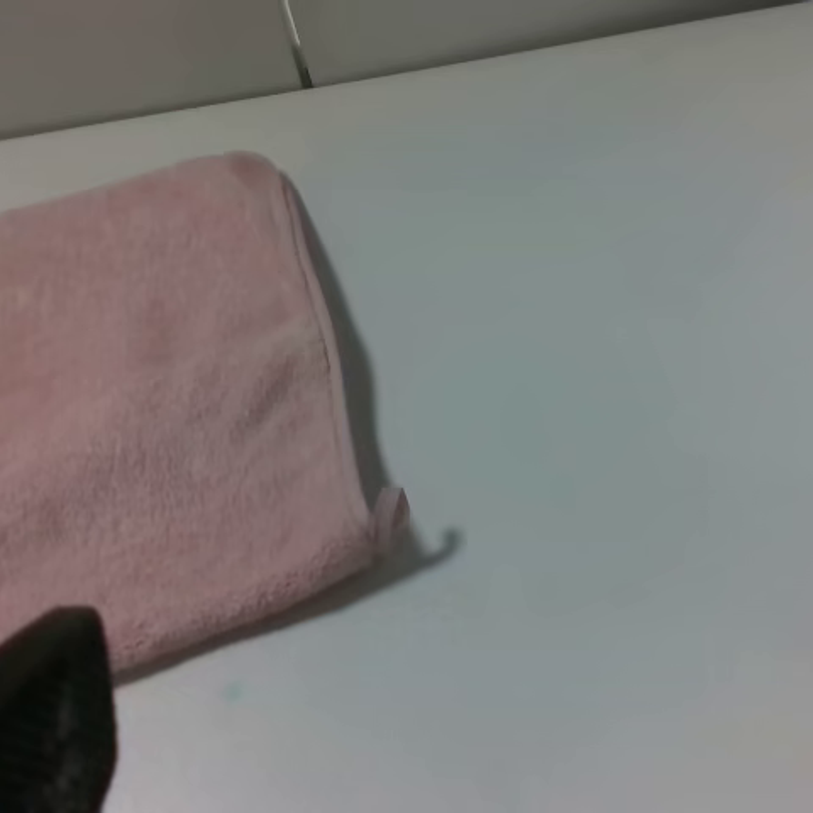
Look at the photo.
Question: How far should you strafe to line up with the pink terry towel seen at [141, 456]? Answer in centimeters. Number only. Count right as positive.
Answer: -13.9

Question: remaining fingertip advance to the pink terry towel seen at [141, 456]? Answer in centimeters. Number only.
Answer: 31.9

